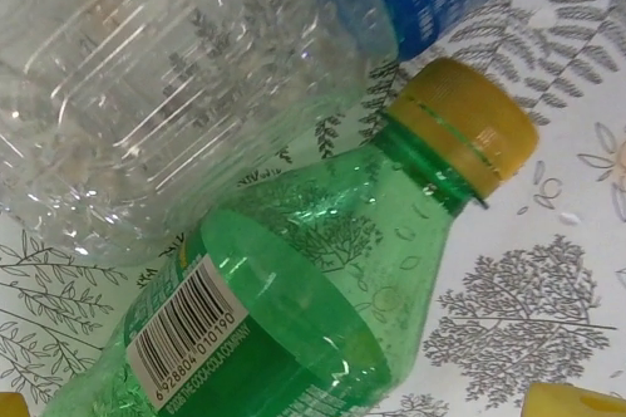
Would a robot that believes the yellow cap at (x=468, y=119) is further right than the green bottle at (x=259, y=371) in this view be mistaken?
No
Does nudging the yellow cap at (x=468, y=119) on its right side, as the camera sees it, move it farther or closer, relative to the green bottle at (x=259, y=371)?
Closer
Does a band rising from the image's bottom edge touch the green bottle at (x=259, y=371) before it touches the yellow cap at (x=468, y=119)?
Yes
